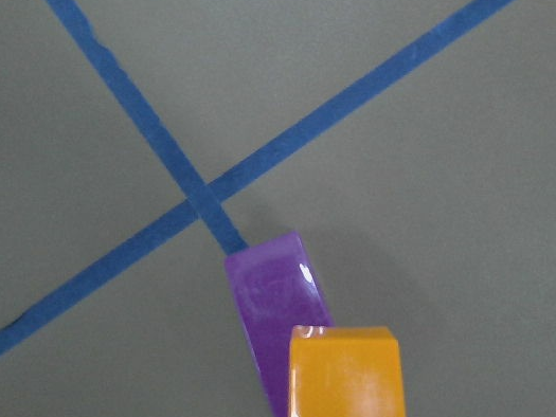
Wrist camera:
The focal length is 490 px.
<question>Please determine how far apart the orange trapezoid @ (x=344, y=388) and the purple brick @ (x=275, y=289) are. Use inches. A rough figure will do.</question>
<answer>The direct distance between the orange trapezoid @ (x=344, y=388) and the purple brick @ (x=275, y=289) works out to 2 inches.</answer>
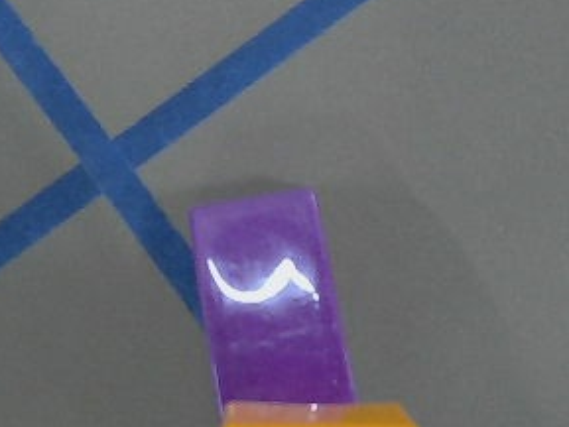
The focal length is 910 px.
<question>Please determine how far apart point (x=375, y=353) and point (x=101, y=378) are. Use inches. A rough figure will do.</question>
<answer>The direct distance between point (x=375, y=353) and point (x=101, y=378) works out to 3 inches.</answer>
